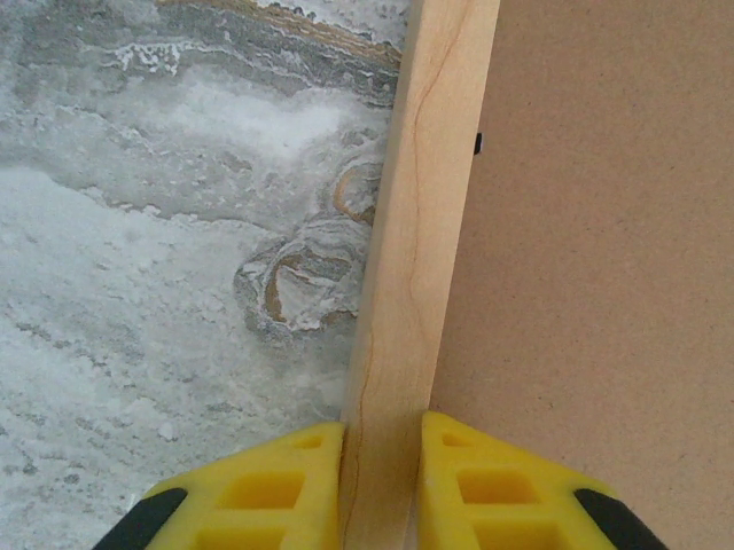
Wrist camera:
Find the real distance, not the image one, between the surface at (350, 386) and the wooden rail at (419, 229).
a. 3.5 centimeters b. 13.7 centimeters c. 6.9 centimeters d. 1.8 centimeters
a.
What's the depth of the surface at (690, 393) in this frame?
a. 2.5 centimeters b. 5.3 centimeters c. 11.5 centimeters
c.
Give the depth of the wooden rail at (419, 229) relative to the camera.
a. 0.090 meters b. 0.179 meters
a.
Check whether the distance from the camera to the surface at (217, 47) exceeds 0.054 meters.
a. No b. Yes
b.
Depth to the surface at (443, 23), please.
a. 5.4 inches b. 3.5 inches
b.
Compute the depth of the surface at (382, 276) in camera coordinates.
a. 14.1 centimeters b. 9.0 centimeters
b.
